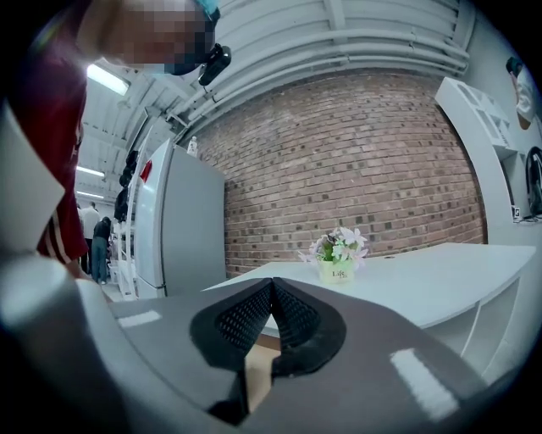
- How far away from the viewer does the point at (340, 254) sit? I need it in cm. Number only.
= 35.2
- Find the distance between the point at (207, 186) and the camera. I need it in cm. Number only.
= 85.9
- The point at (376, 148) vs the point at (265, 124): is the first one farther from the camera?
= Nope
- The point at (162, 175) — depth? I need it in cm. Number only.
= 54.4
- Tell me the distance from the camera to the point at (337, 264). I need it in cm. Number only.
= 36.5
